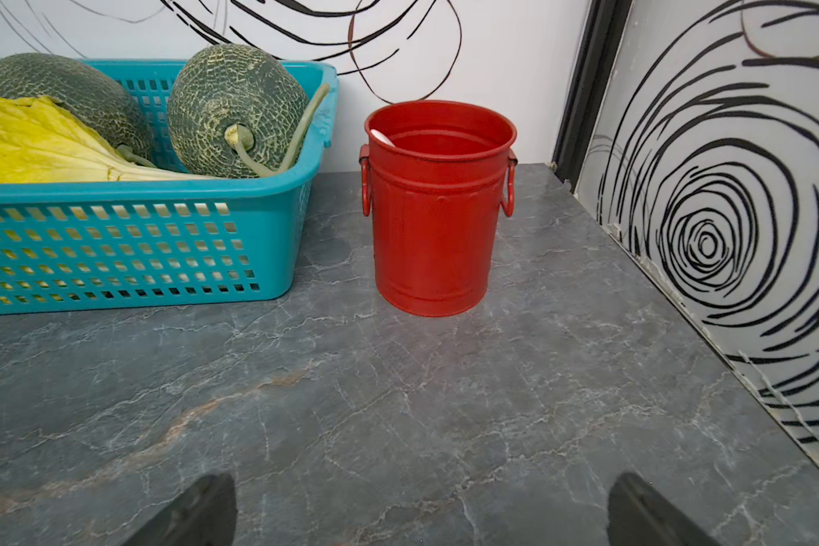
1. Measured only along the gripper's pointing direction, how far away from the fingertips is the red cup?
About 16.4 cm
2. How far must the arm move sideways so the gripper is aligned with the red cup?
Right 0.8 cm
